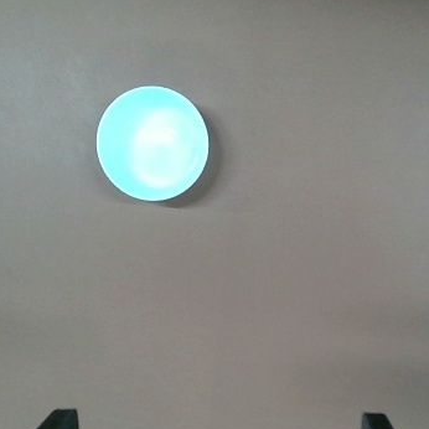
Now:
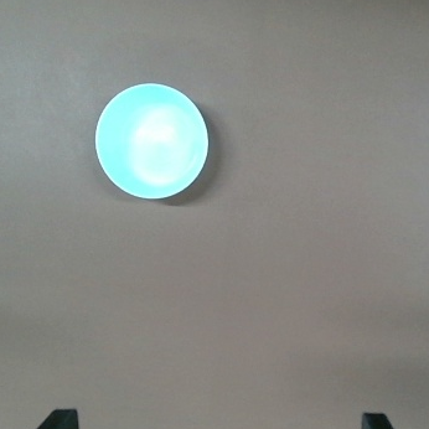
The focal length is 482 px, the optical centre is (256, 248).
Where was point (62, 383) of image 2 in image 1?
[63, 385]
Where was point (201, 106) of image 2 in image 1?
[202, 108]
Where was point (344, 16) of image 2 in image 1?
[344, 19]
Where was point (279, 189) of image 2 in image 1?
[280, 191]
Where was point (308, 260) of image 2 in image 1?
[308, 262]
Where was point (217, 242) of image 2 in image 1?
[218, 244]
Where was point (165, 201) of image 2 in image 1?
[166, 203]
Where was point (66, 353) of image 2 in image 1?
[67, 355]
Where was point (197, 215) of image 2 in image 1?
[198, 217]
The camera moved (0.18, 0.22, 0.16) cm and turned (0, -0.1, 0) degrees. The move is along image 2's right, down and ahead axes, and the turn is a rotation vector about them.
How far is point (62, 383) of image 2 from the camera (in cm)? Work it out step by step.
In image 1: (63, 385)
Lens distortion: small
Corrected for the turn = (63, 385) rotated by (0, 0.1, 0) degrees = (64, 385)
Disparity in x = 64 - 62 = 2 px, too small to triangulate
Depth by eye: about 59.2 cm
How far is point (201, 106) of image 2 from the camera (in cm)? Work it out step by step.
In image 1: (202, 108)
Lens distortion: small
Corrected for the turn = (202, 108) rotated by (0, 0.1, 0) degrees = (203, 108)
Disparity in x = 203 - 201 = 2 px, too small to triangulate
Depth by eye: about 54.5 cm
